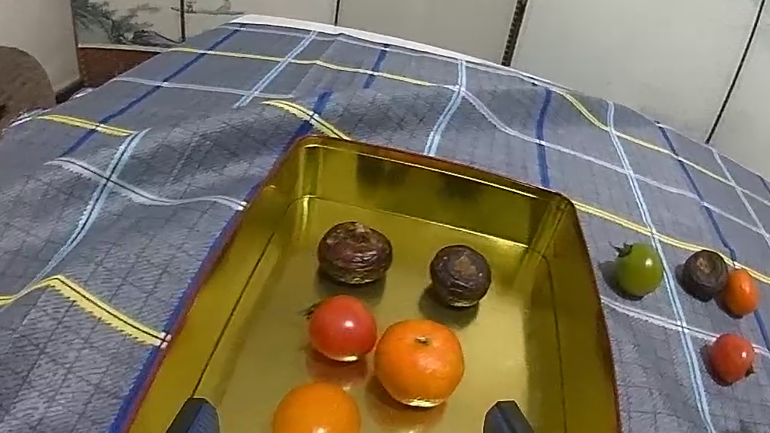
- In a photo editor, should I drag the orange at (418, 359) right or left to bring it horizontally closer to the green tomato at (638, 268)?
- Right
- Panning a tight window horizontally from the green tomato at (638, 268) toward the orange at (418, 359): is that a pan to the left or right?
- Left
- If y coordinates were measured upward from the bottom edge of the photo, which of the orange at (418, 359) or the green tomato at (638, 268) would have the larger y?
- The green tomato
